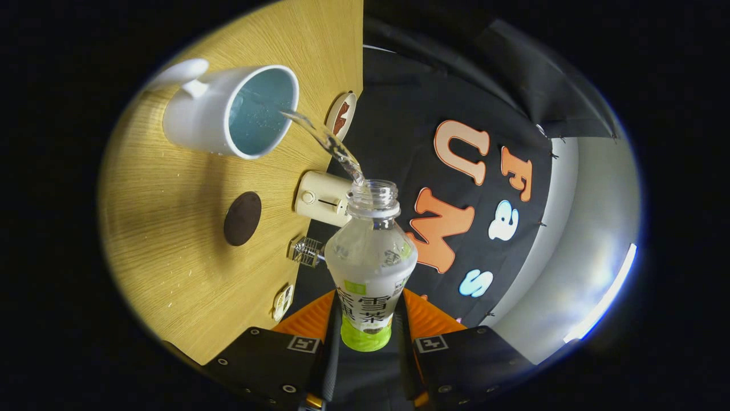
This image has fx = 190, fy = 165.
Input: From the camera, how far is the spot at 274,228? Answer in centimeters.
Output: 40.4 cm
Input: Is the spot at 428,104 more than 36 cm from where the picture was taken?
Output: Yes
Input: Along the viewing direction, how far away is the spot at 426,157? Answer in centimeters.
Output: 72.9 cm
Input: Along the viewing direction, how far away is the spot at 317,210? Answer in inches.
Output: 17.4 in
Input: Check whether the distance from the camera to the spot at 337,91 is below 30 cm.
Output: No
